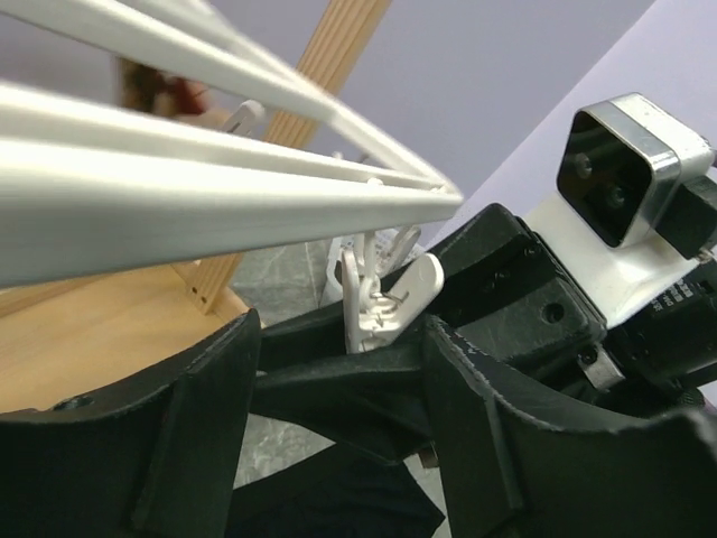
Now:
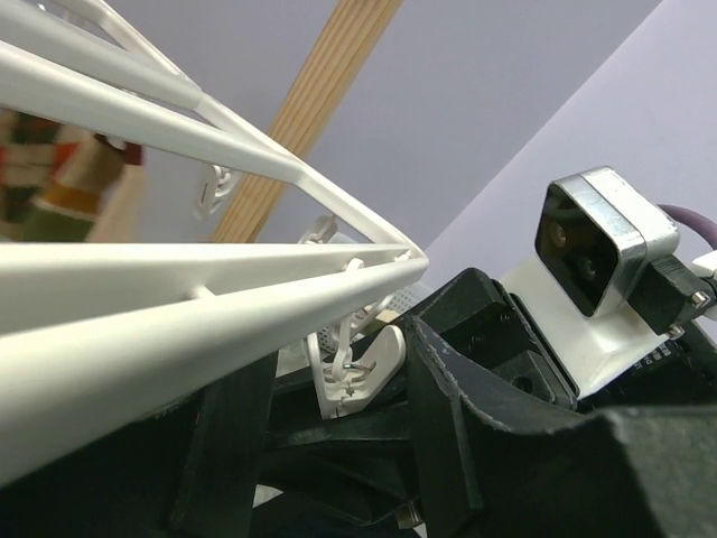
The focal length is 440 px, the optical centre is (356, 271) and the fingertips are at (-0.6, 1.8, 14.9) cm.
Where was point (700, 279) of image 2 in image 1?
out of view
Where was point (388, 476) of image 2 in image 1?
[413, 412]
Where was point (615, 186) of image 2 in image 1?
[645, 110]
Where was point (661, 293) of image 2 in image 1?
[693, 213]
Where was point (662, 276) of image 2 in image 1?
[695, 195]
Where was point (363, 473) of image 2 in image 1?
[389, 408]
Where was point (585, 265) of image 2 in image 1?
[612, 193]
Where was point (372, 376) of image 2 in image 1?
[403, 307]
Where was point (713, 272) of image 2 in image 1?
out of view
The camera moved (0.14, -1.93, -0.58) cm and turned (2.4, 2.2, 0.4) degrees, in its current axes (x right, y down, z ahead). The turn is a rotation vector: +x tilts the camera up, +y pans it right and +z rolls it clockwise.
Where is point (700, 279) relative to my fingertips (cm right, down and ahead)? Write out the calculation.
Match in image 1: out of view, so can't triangulate
Depth by eye ≈ 13.5 cm
Right of the camera ≈ 10.7 cm
Down from the camera ≈ 0.2 cm
From the fingertips = (right, down, depth) − fingertips = (10.7, 0.2, 13.5) − (-0.6, 1.8, 14.9) = (11.3, -1.6, -1.4) cm
Between the fingers? no
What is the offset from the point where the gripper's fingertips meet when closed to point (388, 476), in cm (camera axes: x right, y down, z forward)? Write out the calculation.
Match in image 1: (413, 412)
Lens distortion: small
Corrected for the turn = (413, 412) rotated by (-2.4, -2.2, -0.4) degrees = (398, 432)
Disparity in y = 432 − 476 = -44 px
Pixels from centre = 432 − 271 = 161 px
Depth = (focal length × move down − pixels from centre × move ahead) ÷ disparity = (440 × (-1.93) − 161 × (-0.58)) ÷ (-44) = (-849.2 − (-93.38)) ÷ (-44) = -755.82 ÷ (-44) = 17.2 cm
Right of the camera = (x − centre x) × depth ÷ focal length = (388 − 356) × 17.2 ÷ 440 = 1.3 cm
Down from the camera = (y − centre y) × depth ÷ focal length = (476 − 271) × 17.2 ÷ 440 = 8.0 cm
From the fingertips = (right, down, depth) − fingertips = (1.3, 8.0, 17.2) − (-0.6, 1.8, 14.9) = (1.9, 6.2, 2.3) cm
Between the fingers? no
